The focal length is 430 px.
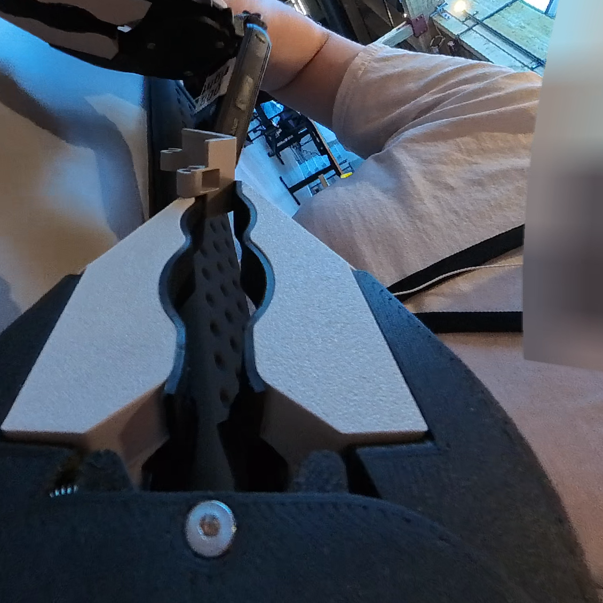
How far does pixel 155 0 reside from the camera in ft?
0.636

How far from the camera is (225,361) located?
259 millimetres

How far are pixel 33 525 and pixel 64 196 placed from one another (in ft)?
0.660

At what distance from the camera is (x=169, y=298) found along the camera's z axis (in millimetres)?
90

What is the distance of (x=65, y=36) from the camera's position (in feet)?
0.682

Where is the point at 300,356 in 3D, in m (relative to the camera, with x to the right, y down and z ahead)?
(-0.001, 0.009, 0.080)

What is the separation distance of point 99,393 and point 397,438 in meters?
0.047

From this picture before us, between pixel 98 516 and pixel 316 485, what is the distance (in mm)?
28

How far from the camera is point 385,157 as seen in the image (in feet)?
1.334

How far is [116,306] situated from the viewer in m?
0.082

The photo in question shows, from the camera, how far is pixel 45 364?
7.1cm

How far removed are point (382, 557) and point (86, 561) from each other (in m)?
0.033

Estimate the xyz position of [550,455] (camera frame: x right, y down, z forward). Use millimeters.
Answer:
(125, 76, 274)

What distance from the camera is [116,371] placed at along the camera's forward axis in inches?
2.83

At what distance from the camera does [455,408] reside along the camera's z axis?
0.076 meters

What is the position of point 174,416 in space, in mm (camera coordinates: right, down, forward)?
(-23, 19, 76)
